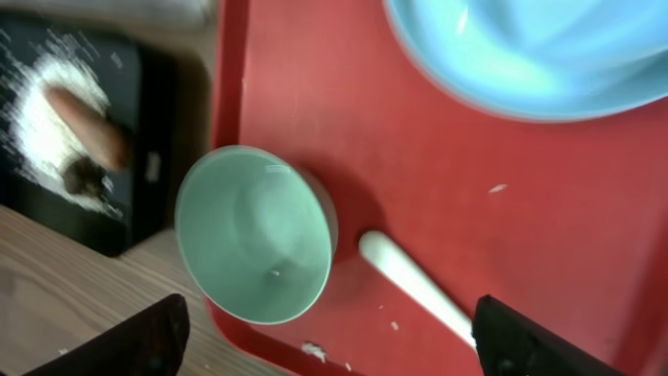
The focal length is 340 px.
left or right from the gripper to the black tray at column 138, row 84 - left
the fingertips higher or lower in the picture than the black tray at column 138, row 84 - lower
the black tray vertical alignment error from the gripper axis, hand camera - 1.5 in up
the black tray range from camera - 9.5 in
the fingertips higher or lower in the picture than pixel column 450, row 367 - higher
